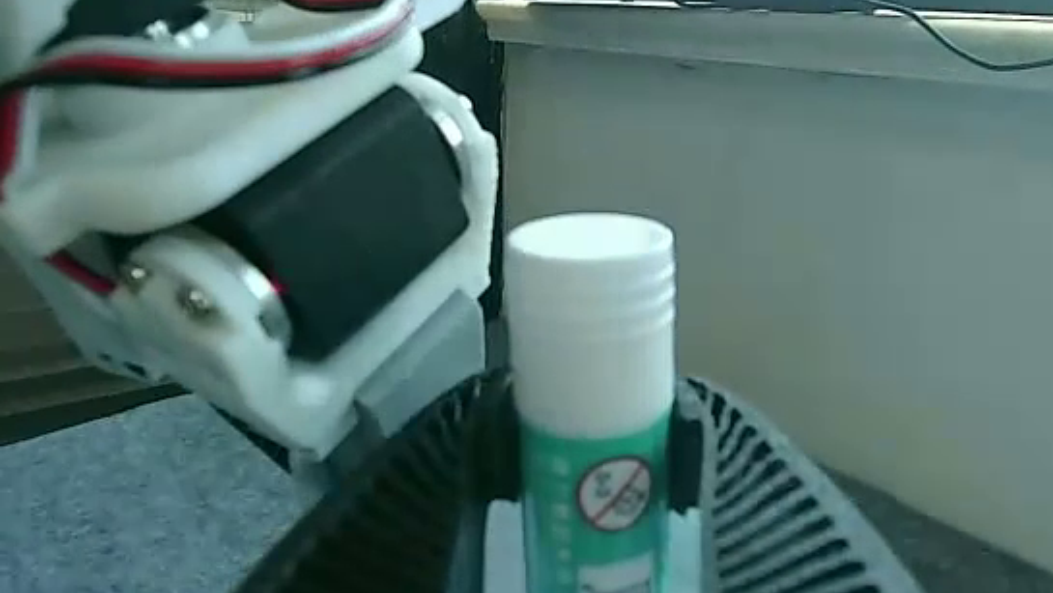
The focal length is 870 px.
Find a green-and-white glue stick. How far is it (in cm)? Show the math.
Location: (590, 418)
Opposite edges: (520, 449), (667, 449)
Size in pixels = 667 - 520 = 147 px
Real size ≈ 2.0 cm
Distance = focal length × real size / size in pixels = 870 × 2.0 / 147 = 11.8 cm
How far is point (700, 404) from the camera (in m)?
0.12
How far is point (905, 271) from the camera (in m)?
0.46
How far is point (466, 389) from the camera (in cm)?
12.1
